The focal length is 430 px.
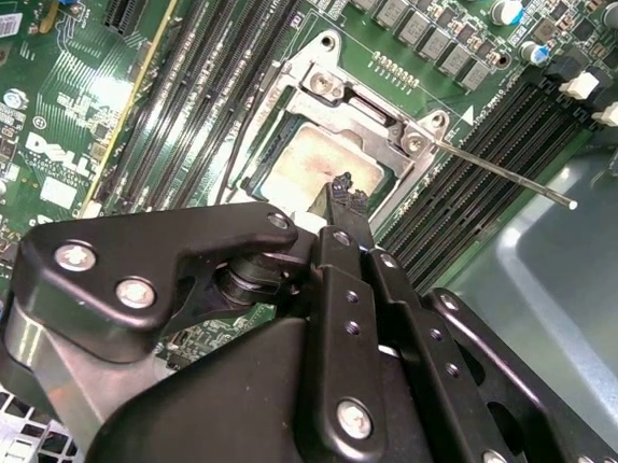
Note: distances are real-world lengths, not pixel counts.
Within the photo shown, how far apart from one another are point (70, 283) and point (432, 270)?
0.18 metres

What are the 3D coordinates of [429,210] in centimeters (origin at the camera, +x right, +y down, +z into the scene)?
(5.6, -1.0, 19.9)

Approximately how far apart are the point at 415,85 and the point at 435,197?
2.00 inches

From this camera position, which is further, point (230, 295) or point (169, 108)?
point (169, 108)

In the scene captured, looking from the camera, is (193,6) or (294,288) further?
(193,6)

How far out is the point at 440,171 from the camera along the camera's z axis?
19.0 cm

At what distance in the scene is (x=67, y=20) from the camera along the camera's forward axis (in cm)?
15.2

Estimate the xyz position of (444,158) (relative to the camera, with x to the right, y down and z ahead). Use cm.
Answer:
(5.9, -3.2, 18.8)

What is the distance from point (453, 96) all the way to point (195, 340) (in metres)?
0.18

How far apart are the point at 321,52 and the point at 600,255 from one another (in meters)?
0.13

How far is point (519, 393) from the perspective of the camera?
101 millimetres

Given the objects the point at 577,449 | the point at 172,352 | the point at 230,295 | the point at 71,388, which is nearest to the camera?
the point at 71,388

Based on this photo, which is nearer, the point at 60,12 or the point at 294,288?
the point at 294,288

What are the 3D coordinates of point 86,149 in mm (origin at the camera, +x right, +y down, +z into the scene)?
(-93, -35, 177)

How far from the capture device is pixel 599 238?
16.8 cm

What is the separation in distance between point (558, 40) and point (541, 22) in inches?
0.44

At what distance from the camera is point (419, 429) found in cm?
7.8

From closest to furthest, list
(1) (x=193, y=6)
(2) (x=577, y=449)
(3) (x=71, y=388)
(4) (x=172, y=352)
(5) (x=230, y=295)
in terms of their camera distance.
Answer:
(3) (x=71, y=388) → (2) (x=577, y=449) → (5) (x=230, y=295) → (1) (x=193, y=6) → (4) (x=172, y=352)

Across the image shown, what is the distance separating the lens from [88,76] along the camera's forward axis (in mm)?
162

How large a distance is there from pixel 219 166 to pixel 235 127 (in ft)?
0.06

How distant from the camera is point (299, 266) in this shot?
0.377 ft

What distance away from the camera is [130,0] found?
0.462 feet

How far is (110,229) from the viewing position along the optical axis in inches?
3.15
